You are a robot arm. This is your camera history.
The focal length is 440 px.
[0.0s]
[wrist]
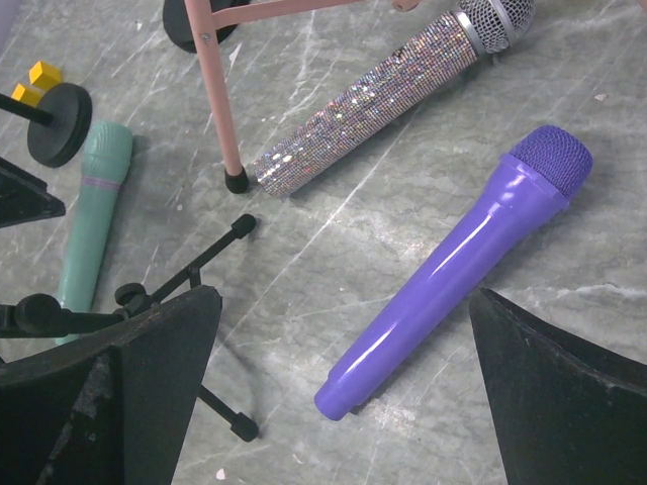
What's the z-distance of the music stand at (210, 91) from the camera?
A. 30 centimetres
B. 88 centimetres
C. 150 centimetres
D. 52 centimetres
A. 30 centimetres
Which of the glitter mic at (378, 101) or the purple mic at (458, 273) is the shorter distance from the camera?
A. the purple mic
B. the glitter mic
A. the purple mic
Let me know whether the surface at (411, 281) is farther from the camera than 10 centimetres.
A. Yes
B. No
A. Yes
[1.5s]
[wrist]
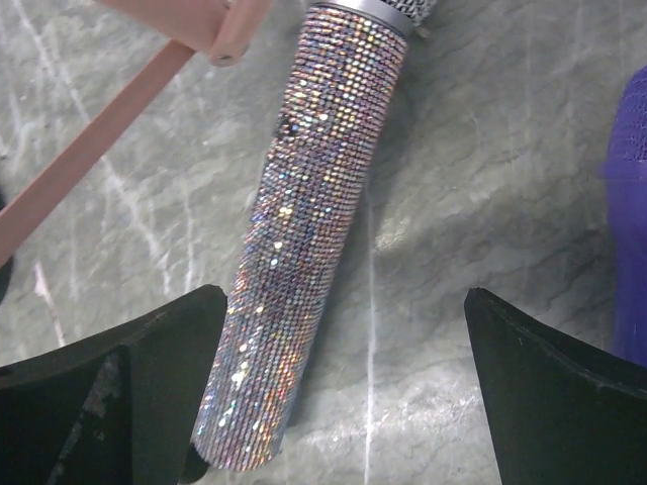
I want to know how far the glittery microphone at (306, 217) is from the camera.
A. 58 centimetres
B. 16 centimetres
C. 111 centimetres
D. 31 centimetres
B. 16 centimetres
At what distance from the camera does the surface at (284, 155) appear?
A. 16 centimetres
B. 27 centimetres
A. 16 centimetres
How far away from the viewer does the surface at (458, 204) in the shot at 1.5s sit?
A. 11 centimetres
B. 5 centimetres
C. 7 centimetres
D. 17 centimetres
D. 17 centimetres
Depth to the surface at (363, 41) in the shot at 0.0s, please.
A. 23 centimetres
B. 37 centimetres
B. 37 centimetres
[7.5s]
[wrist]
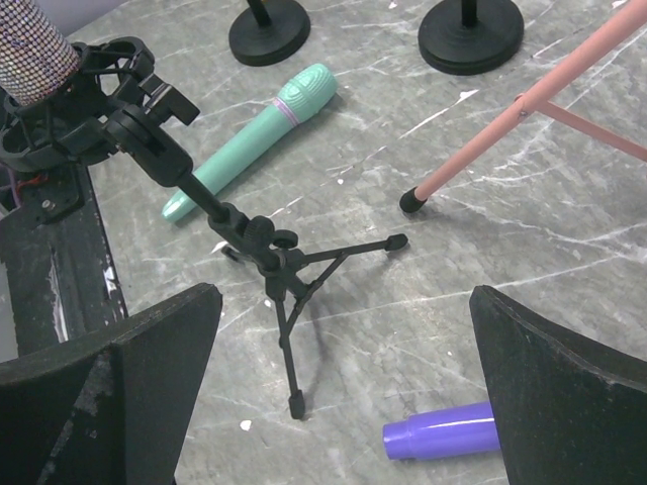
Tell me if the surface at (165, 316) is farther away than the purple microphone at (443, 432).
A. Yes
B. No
B. No
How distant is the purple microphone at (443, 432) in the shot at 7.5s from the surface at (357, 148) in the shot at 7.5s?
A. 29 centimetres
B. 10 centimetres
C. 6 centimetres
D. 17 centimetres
A. 29 centimetres
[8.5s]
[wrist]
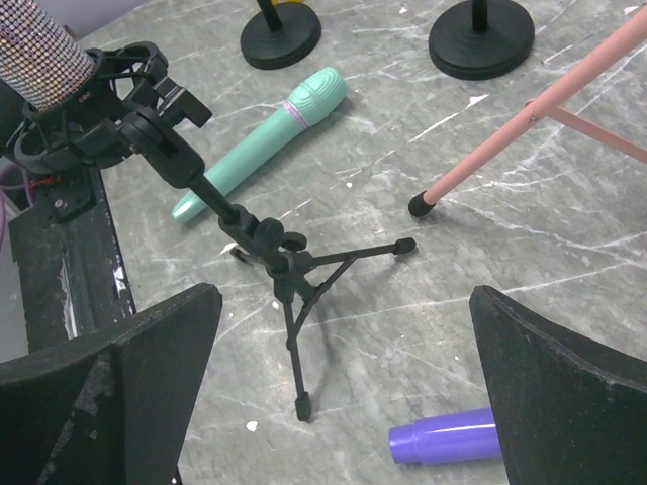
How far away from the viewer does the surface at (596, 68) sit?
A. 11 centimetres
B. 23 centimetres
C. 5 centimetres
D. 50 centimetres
B. 23 centimetres
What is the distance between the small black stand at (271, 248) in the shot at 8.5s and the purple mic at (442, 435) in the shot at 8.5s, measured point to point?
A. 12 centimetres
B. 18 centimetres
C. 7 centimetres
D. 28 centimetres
B. 18 centimetres
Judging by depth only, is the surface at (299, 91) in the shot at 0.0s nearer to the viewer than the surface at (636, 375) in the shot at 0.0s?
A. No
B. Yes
A. No
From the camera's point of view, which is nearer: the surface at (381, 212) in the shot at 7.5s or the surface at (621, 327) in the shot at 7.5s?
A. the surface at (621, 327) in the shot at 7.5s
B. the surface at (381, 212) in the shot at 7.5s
A. the surface at (621, 327) in the shot at 7.5s
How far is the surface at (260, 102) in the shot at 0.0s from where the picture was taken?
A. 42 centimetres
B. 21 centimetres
A. 42 centimetres
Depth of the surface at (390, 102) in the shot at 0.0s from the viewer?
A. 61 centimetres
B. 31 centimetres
B. 31 centimetres
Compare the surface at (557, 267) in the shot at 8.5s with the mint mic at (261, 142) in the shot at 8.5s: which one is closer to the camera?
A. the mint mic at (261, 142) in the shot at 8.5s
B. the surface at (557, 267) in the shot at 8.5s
B. the surface at (557, 267) in the shot at 8.5s
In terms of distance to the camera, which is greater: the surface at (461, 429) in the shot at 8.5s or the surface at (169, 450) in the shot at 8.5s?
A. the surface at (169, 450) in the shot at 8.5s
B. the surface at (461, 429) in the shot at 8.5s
B. the surface at (461, 429) in the shot at 8.5s
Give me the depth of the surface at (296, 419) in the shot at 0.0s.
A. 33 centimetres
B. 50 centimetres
A. 33 centimetres
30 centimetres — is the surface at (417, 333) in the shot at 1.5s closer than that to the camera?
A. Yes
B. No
A. Yes
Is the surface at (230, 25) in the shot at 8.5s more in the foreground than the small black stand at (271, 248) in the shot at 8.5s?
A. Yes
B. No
B. No
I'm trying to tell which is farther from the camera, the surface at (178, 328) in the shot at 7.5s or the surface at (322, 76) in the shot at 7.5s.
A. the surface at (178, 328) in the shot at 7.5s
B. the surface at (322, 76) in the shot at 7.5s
B. the surface at (322, 76) in the shot at 7.5s
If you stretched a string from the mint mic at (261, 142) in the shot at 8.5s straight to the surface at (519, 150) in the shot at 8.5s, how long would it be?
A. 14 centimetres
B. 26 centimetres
B. 26 centimetres
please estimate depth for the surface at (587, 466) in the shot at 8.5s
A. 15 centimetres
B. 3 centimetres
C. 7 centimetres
C. 7 centimetres
